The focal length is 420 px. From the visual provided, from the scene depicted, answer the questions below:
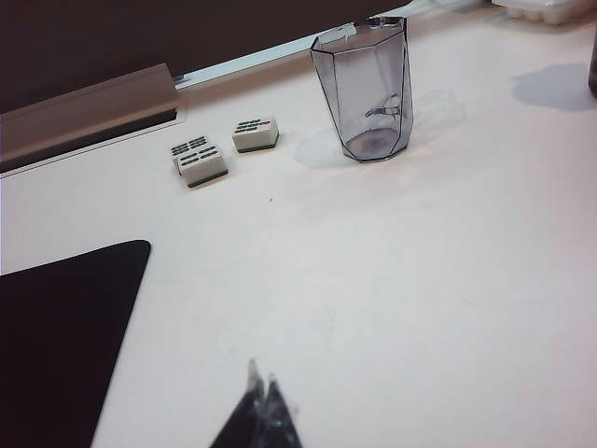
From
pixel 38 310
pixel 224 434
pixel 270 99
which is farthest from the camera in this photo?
pixel 270 99

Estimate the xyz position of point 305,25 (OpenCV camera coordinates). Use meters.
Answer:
(0.003, -0.312, 0.675)

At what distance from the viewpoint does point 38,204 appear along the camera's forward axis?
48.6 cm

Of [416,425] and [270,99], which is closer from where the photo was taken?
[416,425]

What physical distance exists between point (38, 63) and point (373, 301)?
2.116 feet

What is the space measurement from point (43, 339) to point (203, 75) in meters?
0.550

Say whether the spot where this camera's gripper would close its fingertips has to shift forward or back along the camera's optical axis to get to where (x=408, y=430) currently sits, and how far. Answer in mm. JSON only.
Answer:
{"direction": "forward", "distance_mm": 99}

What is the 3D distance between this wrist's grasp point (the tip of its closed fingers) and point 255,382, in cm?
14.8

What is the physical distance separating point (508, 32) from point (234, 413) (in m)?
0.566

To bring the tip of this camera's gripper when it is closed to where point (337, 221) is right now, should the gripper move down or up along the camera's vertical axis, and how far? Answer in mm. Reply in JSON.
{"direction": "up", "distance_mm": 38}

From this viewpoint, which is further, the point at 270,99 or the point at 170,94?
the point at 170,94

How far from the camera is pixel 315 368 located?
0.759ft

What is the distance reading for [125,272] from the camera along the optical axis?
1.114 ft

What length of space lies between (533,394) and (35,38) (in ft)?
2.403

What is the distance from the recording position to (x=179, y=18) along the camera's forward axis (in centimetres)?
63.3

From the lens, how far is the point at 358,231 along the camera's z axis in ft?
1.026

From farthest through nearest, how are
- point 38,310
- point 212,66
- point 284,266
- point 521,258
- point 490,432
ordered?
point 212,66, point 38,310, point 284,266, point 521,258, point 490,432

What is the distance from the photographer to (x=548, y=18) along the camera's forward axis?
1.691 feet

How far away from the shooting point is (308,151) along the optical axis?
0.430 meters

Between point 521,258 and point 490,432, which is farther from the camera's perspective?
point 521,258

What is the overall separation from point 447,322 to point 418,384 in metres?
0.041

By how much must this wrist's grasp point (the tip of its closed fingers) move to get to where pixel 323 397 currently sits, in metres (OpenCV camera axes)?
(0.019, 0.052, 0.122)

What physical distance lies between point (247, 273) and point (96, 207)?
0.229 m

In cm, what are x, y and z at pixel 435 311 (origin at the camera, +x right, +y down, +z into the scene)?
(7.5, 5.0, 24.2)

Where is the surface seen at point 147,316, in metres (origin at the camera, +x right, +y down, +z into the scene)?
(-0.108, 0.065, 0.295)

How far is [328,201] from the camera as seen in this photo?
0.352 m

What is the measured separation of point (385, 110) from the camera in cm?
35.2
